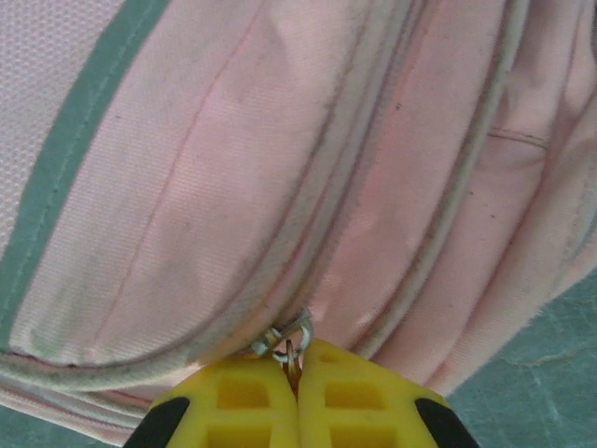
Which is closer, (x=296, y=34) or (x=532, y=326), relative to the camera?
(x=296, y=34)

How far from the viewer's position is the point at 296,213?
0.275 ft

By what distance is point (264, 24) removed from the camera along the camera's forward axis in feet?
0.280

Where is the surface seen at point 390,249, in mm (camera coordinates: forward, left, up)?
(108, -26, -9)

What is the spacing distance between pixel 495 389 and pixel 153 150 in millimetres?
176

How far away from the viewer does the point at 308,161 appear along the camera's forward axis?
82mm

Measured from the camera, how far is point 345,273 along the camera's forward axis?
10.9 cm

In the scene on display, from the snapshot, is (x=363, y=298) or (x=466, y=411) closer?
(x=363, y=298)

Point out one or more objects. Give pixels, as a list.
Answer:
- silver metal zip-pull ring (284, 342)
- grey-green trim band (84, 141)

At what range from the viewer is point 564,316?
0.165 meters

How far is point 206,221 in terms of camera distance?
8.5 cm

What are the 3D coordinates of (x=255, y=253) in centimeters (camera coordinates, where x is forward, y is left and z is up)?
(8.4, 1.1, -0.7)

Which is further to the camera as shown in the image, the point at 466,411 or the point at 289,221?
the point at 466,411

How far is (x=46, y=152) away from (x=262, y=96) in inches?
2.13

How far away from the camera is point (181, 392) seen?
2.59 inches

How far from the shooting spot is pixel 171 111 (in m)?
0.086
